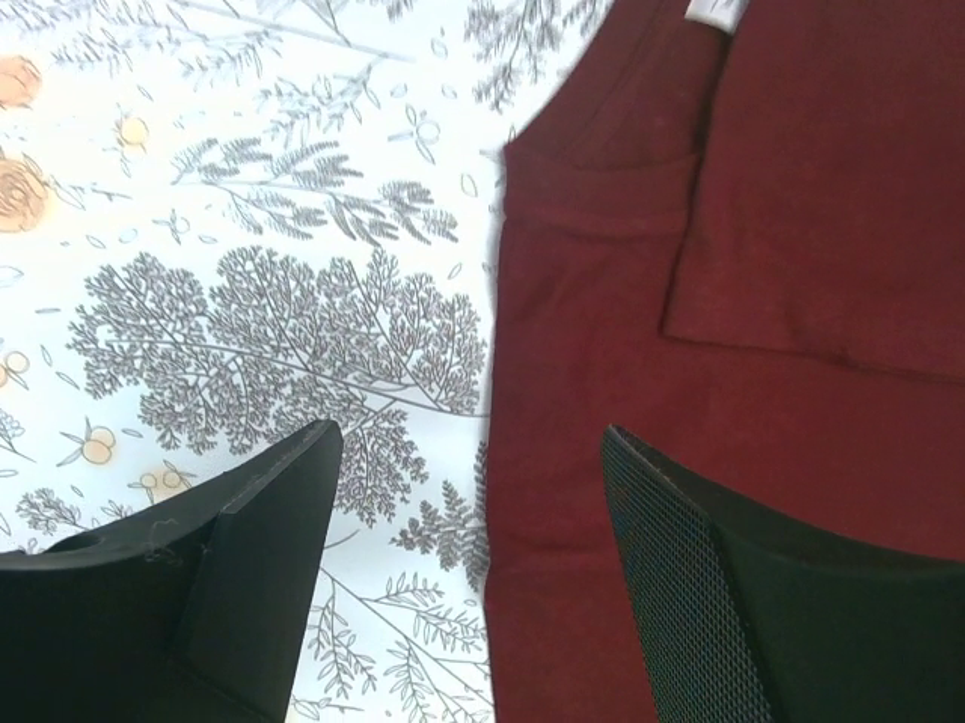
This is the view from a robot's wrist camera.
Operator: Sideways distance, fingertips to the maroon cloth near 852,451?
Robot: right: 0.154m
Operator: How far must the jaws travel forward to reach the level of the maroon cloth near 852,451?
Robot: 0.043m
